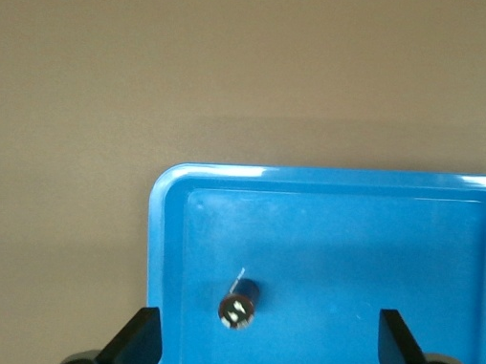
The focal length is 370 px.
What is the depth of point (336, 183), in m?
0.315
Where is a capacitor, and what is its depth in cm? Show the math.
Location: (237, 307)
Endpoints: (222, 299), (255, 307)
Apparent size = √((255 - 222)² + (307 - 299)²) = 34 px
Real size ≈ 2.8 cm
Distance from the camera = focal length × real size / apparent size = 370 × 2.8 / 34 = 30.5 cm
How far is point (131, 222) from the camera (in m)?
0.354
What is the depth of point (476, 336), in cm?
34.9
